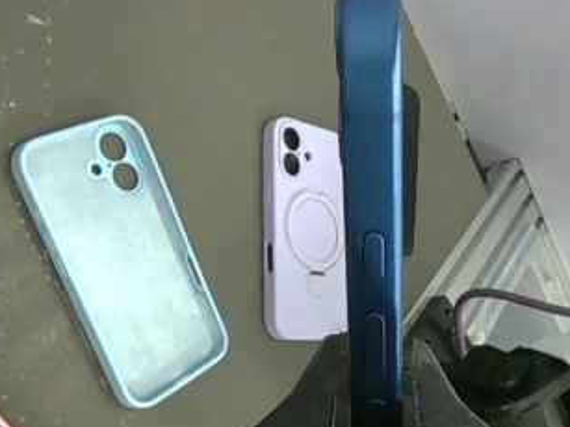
### How far is the blue phone located at <368, 2> from me, looking through this camera?
8.6 cm.

### need distance the light-blue phone case located at <116, 242> to the blue phone located at <368, 2>
33.9 cm.

